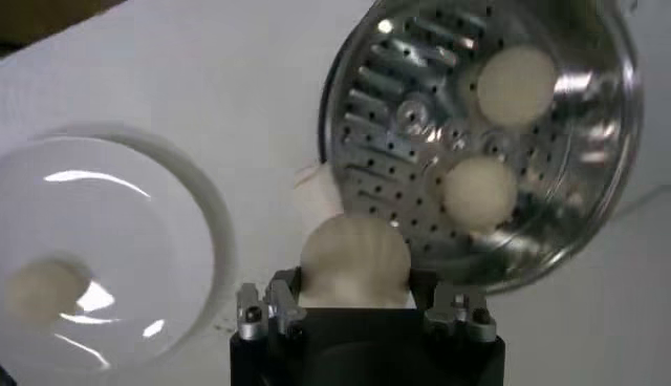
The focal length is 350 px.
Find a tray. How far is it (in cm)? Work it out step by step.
Position in the image: (419, 115)
Opposite edges: (319, 147), (637, 147)
Apparent size = 637 - 319 = 318 px
Real size ~ 30.4 cm
Distance = focal length * real size / apparent size = 350 * 30.4 / 318 = 33.5 cm
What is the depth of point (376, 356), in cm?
13.5
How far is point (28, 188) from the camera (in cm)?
43.4
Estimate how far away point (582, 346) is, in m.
0.63
